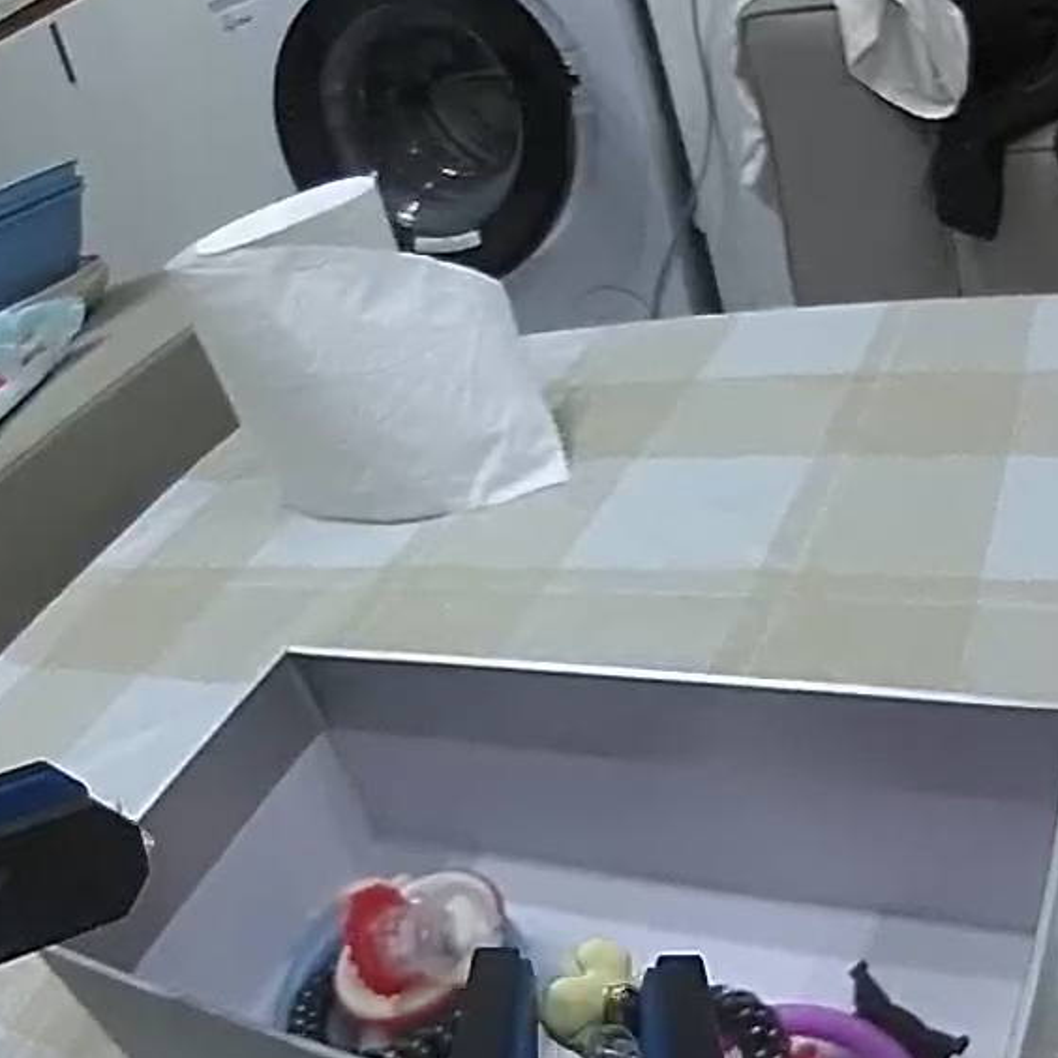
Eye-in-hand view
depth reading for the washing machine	127.2cm
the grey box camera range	23.5cm
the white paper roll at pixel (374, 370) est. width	12.4cm
